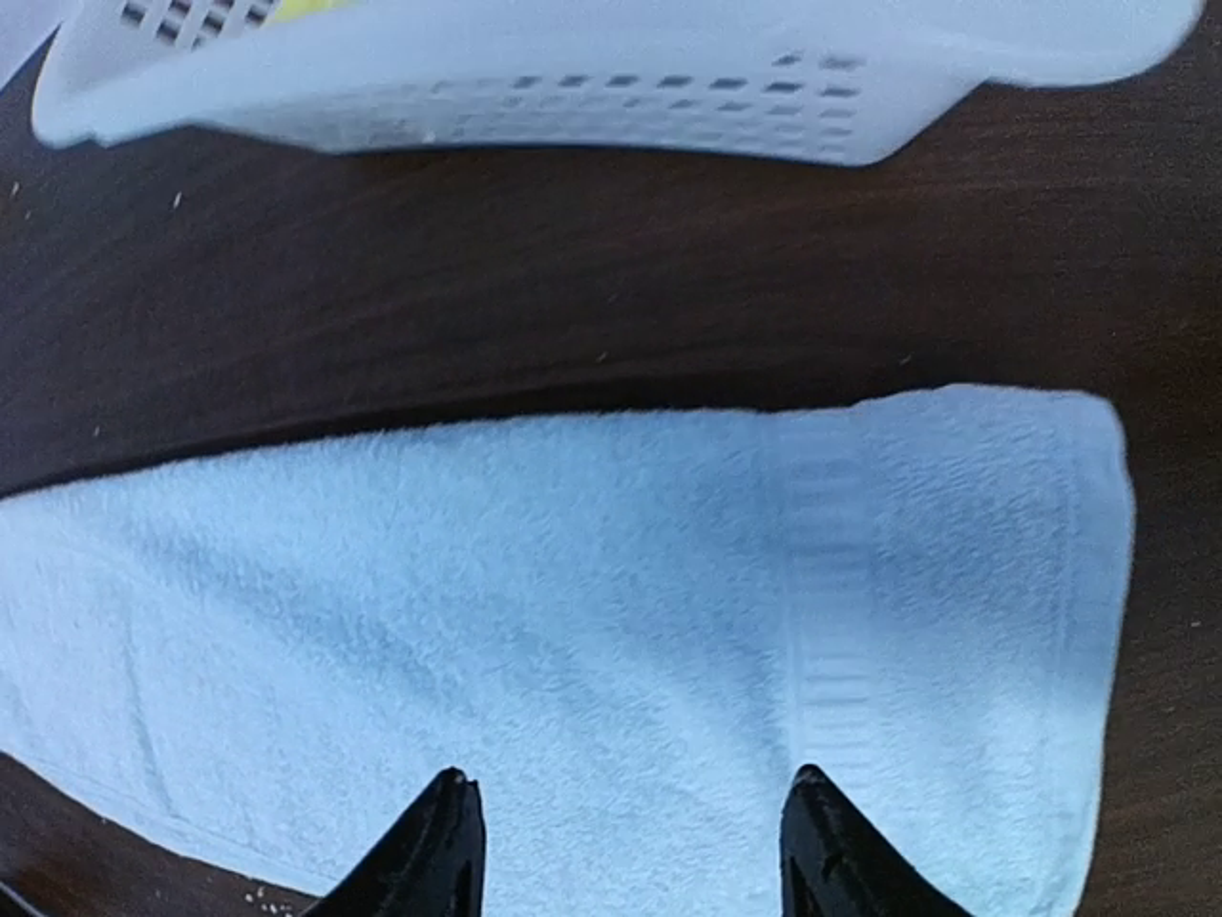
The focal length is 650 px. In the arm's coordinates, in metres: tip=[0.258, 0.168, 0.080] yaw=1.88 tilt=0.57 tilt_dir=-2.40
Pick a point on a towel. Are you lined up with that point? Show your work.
Towel: pixel (625, 616)
Spot straight below the gripper: (700, 689)
Error right in the picture ≈ -0.020 m
Error up in the picture ≈ 0.020 m
Picture right, in the arm's axes = (cos(yaw), sin(yaw)) = (cos(1.88), sin(1.88)) = (-0.304, 0.953)
Picture up, in the arm's axes = (-sin(yaw), cos(yaw)) = (-0.953, -0.304)
Move = error right · picture right + error up · picture up = -0.020 · (-0.304, 0.953) + 0.020 · (-0.953, -0.304) = (-0.013, -0.025) m
New position = tip + move = (0.258, 0.168) + (-0.013, -0.025) = (0.245, 0.143) m
Distance to move = √((-0.013)² + (-0.025)²) = 0.028 m
Lined up (within 0.02 m)? 0.028 ≥ 0.02, so no
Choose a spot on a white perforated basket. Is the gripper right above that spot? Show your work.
White perforated basket: pixel (821, 81)
Spot straight below the gripper: (700, 689)
Error right in the picture ≈ 0.037 m
Error up in the picture ≈ 0.118 m
Picture right, in the arm's axes = (cos(yaw), sin(yaw)) = (cos(1.88), sin(1.88)) = (-0.304, 0.953)
Picture up, in the arm's axes = (-sin(yaw), cos(yaw)) = (-0.953, -0.304)
Move = error right · picture right + error up · picture up = 0.037 · (-0.304, 0.953) + 0.118 · (-0.953, -0.304) = (-0.124, -0.001) m
New position = tip + move = (0.258, 0.168) + (-0.124, -0.001) = (0.134, 0.167) m
Distance to move = √((-0.124)² + (-0.001)²) = 0.124 m
Lined up (within 0.02 m)? 0.124 ≥ 0.02, so no
